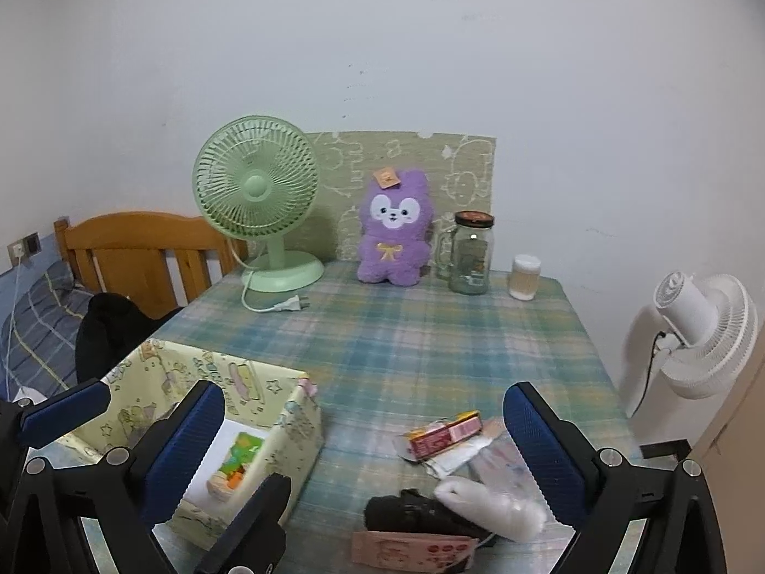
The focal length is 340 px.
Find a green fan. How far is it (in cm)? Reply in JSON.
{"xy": [254, 174], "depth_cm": 49.3}
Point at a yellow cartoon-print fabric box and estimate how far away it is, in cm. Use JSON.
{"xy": [270, 397], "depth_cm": 29.0}
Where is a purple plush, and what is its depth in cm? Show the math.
Position in the image: (394, 251)
Edge pixels: (362, 225), (427, 228)
Size in the image = sqrt((427 - 362)**2 + (228 - 225)**2) = 65 px
Real size ~ 12.2 cm
Distance from the camera = focal length * real size / size in the image = 340 * 12.2 / 65 = 63.8 cm
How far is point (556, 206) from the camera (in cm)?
60.1
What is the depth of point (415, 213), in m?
0.61
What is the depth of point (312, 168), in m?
0.53
